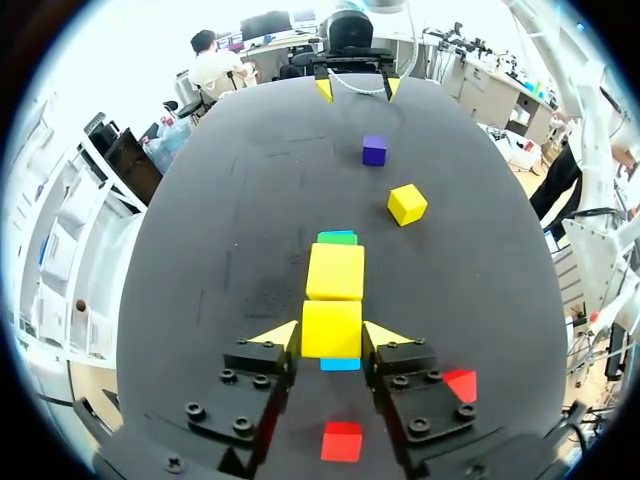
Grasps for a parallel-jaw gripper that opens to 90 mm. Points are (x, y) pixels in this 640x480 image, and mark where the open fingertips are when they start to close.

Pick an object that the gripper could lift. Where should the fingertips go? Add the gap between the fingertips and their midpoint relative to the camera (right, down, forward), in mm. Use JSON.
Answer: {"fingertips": [[395, 183], [415, 241]], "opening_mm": 83, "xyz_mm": [86, -41, 229]}

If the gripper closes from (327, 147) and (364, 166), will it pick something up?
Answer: No

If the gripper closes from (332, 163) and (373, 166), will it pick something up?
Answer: No

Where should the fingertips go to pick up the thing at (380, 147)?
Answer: [[355, 153], [391, 157]]

